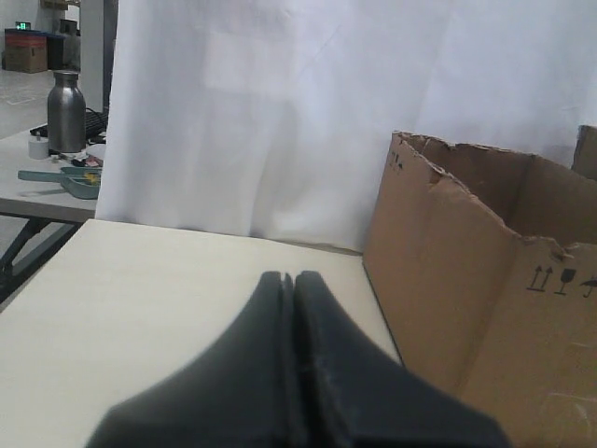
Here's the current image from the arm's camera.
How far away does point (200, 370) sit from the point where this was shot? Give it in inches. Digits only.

2.7

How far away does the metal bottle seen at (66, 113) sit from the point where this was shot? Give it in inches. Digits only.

32.0

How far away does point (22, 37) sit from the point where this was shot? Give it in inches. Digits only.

182.3

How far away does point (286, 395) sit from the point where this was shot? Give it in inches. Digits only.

2.6

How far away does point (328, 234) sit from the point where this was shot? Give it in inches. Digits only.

26.5

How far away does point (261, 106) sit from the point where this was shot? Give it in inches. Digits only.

23.2

